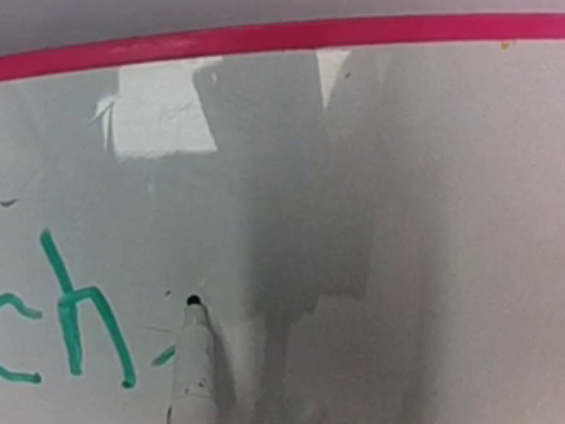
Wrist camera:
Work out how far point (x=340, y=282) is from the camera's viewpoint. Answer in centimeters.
Roughly 14.0 centimeters.

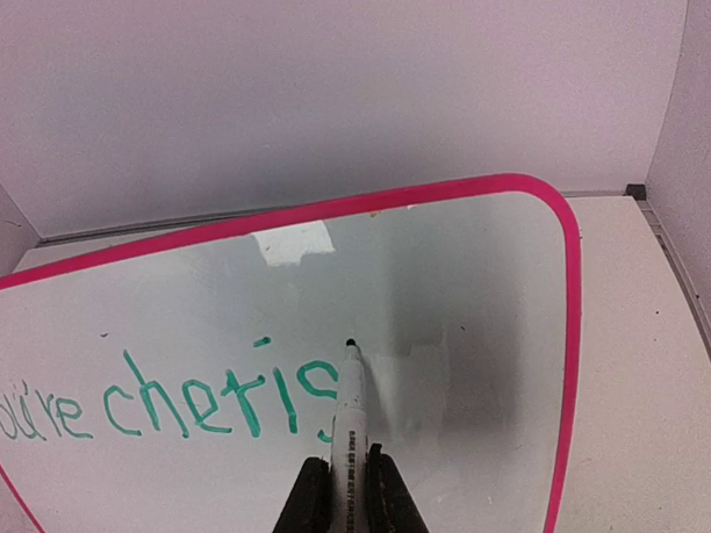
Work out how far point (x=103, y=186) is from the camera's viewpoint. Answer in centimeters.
Roughly 59.9 centimeters.

